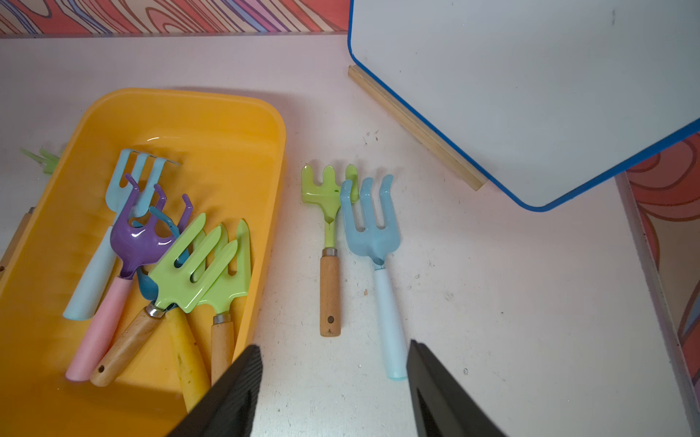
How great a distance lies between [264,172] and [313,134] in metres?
0.09

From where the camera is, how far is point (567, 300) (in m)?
0.27

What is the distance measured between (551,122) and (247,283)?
322 mm

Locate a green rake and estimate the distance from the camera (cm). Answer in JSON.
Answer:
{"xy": [328, 211], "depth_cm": 30.5}

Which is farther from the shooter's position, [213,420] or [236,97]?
[236,97]

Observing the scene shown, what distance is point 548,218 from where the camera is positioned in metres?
0.30

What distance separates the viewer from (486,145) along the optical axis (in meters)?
0.26

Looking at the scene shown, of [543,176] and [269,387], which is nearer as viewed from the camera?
[543,176]

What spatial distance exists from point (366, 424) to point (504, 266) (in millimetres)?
222

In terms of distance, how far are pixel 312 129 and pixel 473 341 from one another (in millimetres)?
318

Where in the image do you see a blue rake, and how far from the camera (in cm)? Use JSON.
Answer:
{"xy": [373, 230], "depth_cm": 29.5}

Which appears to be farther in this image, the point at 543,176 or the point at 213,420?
the point at 543,176

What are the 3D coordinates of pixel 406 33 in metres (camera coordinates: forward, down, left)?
(0.251, -0.177, -0.070)

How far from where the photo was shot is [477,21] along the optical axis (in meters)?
0.20

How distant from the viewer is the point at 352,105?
0.36 metres

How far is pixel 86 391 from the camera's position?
0.869 feet

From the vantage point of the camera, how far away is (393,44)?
10.63 inches

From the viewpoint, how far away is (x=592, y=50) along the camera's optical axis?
6.22 inches

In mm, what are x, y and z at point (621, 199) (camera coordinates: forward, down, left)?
(305, -22, -353)
